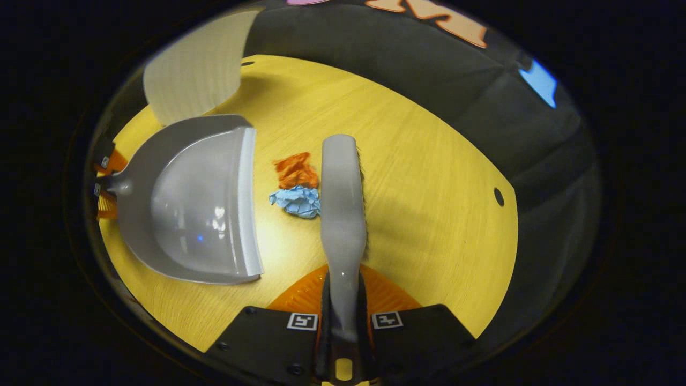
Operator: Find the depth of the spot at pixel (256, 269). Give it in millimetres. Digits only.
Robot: 140
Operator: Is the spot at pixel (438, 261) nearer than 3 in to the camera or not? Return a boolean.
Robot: False
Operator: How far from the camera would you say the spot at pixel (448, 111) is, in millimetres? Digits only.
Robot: 321
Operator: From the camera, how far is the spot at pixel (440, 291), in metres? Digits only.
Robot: 0.165
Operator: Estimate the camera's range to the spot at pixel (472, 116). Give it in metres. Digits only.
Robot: 0.289
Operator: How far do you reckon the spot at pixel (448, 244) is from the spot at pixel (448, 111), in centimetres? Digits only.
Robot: 38.8
